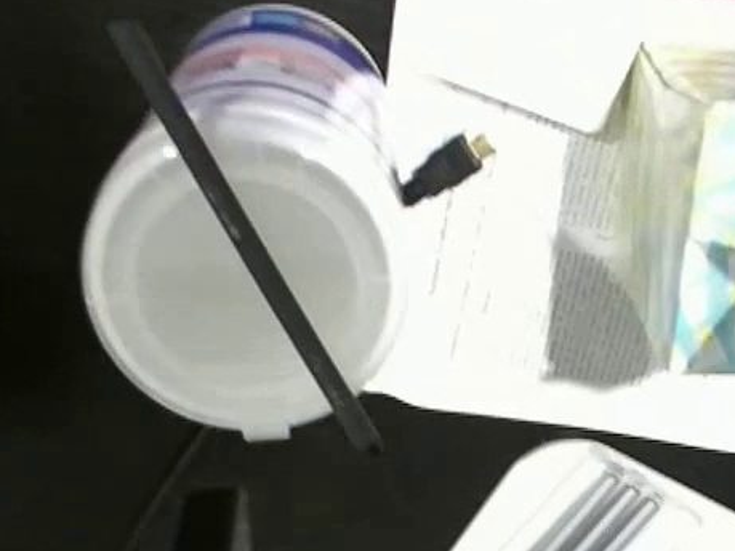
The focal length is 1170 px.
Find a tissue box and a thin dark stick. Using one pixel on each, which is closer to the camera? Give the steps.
Tissue box: at (724, 111), depth ≈ 43.1 cm
Thin dark stick: at (133, 47), depth ≈ 33.4 cm
Depths: 33.4 < 43.1
Closer: thin dark stick
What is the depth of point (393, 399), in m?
0.63
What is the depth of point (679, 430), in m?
0.65
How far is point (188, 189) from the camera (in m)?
0.36
